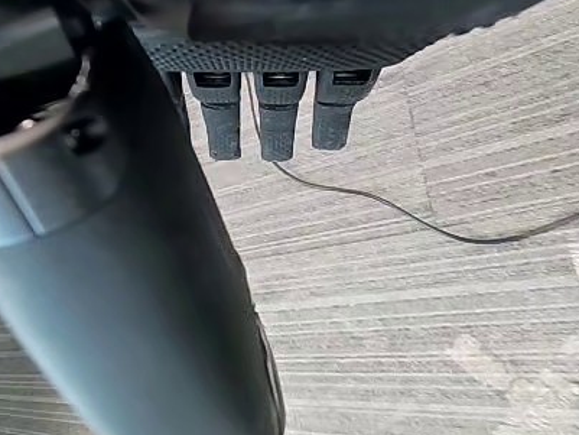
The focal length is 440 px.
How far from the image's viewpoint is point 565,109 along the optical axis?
54.9 centimetres

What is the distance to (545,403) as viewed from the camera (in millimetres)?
558

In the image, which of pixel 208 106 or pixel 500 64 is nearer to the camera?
pixel 208 106

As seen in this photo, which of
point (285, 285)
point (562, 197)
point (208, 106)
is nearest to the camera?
point (208, 106)

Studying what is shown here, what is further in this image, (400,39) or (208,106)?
(208,106)

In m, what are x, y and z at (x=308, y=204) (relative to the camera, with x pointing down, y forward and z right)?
(-0.020, 0.709, 0.028)

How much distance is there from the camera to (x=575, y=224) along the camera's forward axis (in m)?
0.544

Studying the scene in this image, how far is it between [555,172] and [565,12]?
19.6cm

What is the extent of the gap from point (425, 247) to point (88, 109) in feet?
2.010

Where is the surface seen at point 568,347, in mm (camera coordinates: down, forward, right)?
(149, 548, 319)

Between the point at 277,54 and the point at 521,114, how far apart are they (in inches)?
22.75

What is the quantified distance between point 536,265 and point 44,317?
60.7 centimetres

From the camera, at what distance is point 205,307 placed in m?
0.061

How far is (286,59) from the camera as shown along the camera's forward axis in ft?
0.270

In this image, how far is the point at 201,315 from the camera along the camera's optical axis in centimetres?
6.0

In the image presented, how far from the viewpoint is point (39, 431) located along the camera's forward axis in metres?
1.074

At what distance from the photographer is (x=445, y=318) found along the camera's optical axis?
60.9cm

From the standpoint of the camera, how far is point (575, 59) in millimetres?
545

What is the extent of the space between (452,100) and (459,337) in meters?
0.312

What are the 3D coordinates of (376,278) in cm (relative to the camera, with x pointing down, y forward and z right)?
(8.8, 65.3, 12.2)

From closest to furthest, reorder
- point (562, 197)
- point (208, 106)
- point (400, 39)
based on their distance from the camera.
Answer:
point (400, 39), point (208, 106), point (562, 197)

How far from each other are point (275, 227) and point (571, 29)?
0.477 meters

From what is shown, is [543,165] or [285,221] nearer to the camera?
[543,165]
